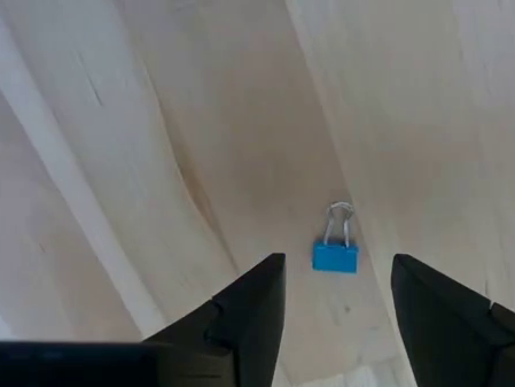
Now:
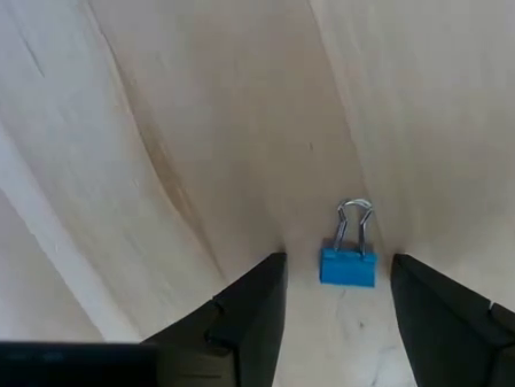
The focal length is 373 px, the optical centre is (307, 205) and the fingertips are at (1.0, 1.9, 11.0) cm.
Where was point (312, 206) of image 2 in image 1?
[306, 208]
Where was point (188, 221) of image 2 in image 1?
[208, 220]
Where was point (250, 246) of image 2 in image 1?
[258, 240]
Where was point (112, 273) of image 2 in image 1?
[147, 268]
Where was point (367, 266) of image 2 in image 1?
[350, 256]
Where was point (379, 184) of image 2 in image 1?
[358, 189]
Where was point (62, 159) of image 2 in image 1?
[115, 173]
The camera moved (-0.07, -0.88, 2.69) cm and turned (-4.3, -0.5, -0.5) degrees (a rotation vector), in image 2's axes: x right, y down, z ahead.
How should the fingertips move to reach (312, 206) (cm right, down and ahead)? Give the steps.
In image 1: (306, 208)
Lens distortion: small
Without the rotation = (306, 208) rotated by (4.3, 0.5, 0.5) degrees = (309, 180)
Shift in y = 180 - 206 = -26 px
Pixels from centre = 180 - 205 = -25 px
Depth = (focal length * move down - pixels from centre * move ahead) / shift = (373 * (-0.88) - (-25) * 2.69) / (-26) = (-328.24 - (-67.25)) / (-26) = -260.99 / (-26) = 10.0 cm
Right of the camera = (x - centre x) * depth / focal length = (312 - 307) * 10.0 / 373 = 0.1 cm
Down from the camera = (y - centre y) * depth / focal length = (206 - 205) * 10.0 / 373 = 0.0 cm
Offset = (right, down, depth) - fingertips = (0.1, 0.0, 10.0) - (1.0, 1.9, 11.0) = (-0.9, -1.9, -1.0) cm
Between the fingers? no
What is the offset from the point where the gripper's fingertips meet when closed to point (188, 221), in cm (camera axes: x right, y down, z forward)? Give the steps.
In image 1: (208, 220)
Lens distortion: small
Without the rotation = (208, 220) rotated by (4.3, 0.5, 0.5) degrees = (211, 191)
Shift in y = 191 - 221 = -30 px
Pixels from centre = 191 - 205 = -14 px
Depth = (focal length * move down - pixels from centre * move ahead) / shift = (373 * (-0.88) - (-14) * 2.69) / (-30) = (-328.24 - (-37.66)) / (-30) = -290.58 / (-30) = 9.7 cm
Right of the camera = (x - centre x) * depth / focal length = (188 - 307) * 9.7 / 373 = -3.1 cm
Down from the camera = (y - centre y) * depth / focal length = (221 - 205) * 9.7 / 373 = 0.4 cm
Offset = (right, down, depth) - fingertips = (-3.1, 0.4, 9.7) - (1.0, 1.9, 11.0) = (-4.1, -1.5, -1.3) cm
Between the fingers? no
